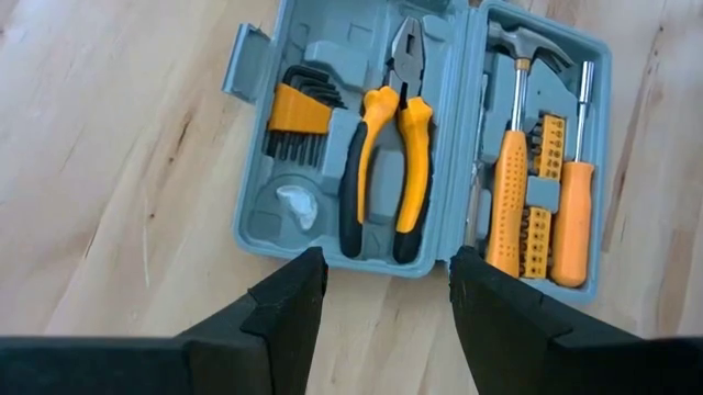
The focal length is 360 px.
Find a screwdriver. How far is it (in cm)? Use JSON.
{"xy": [573, 187], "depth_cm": 25.8}
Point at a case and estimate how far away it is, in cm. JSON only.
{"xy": [452, 143], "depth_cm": 23.5}
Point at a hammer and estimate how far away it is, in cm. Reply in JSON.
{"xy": [514, 165], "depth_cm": 24.5}
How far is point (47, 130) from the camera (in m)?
0.20
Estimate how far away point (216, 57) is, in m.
0.22
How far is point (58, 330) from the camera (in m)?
0.19
